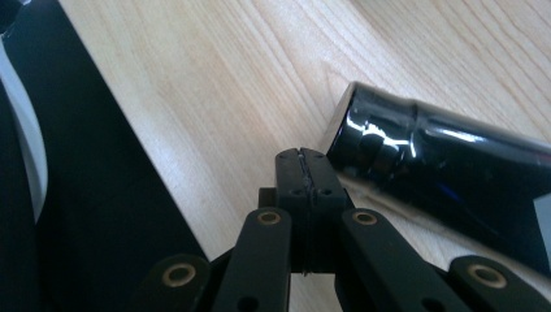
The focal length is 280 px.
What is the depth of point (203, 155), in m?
0.145
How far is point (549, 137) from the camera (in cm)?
11.8
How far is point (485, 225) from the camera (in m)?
0.100
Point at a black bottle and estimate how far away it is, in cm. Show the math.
Position in the image: (464, 170)
Edge pixels: (433, 213), (477, 122)
Size in pixels = sqrt((477 - 433)**2 + (213 - 122)**2) = 101 px
Physical size ~ 3.6 cm
Distance = focal length * physical size / size in pixels = 280 * 3.6 / 101 = 10.0 cm
